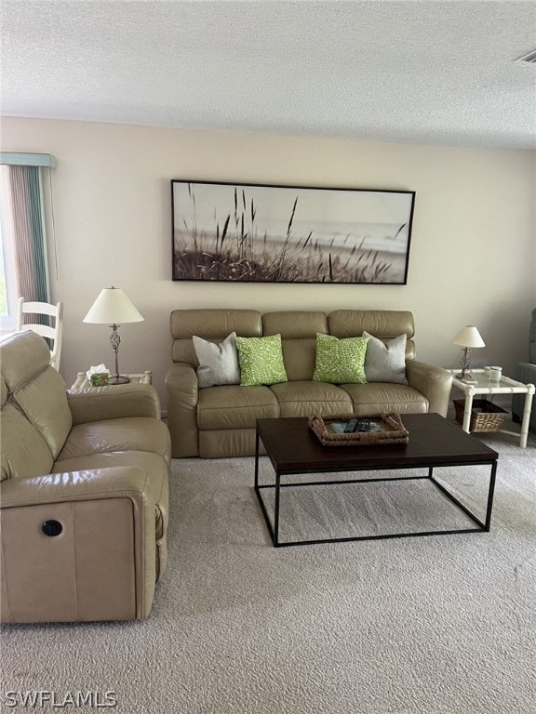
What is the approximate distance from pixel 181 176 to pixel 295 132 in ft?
3.21

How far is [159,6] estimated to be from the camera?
1.98m

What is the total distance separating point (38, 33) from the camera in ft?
7.39

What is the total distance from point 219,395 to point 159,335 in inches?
41.7

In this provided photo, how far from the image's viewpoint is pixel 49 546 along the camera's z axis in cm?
184

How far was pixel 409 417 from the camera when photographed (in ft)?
10.4

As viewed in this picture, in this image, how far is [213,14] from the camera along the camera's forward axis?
6.66 feet

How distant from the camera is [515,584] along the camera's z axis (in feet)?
7.54

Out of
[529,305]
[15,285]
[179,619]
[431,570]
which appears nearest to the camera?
[179,619]

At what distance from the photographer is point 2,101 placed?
11.1 ft

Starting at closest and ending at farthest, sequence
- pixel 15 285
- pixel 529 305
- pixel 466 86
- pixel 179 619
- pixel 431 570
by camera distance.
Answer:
1. pixel 179 619
2. pixel 431 570
3. pixel 466 86
4. pixel 15 285
5. pixel 529 305

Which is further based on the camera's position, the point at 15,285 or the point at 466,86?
the point at 15,285

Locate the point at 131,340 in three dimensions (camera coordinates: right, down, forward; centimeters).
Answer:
(-115, -14, 426)

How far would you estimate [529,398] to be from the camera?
3926 millimetres

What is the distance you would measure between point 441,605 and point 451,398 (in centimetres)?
289

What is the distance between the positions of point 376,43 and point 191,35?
83 centimetres

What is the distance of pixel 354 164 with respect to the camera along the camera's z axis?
14.2 ft

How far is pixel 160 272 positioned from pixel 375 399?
2034 millimetres

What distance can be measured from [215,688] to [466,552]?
4.71 ft

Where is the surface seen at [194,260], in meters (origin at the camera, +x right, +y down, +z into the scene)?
(-0.62, -0.80, 4.20)

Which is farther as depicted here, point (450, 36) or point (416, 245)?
point (416, 245)

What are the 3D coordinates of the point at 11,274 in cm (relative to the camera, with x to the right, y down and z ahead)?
(-204, -66, 403)
